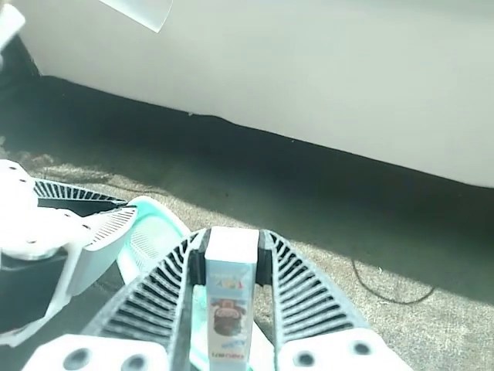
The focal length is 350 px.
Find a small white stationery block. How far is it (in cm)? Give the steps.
Pixel: (231, 285)
Opposite edges: (206, 297), (252, 301)
Size in pixels = sqrt((252 - 206)^2 + (301 - 297)^2) = 46 px
Actual size ≈ 1.6 cm
Distance from the camera = focal length * actual size / size in pixels = 350 * 1.6 / 46 = 12.2 cm
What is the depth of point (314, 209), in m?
0.462
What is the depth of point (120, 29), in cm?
51.2
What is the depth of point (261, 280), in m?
0.122
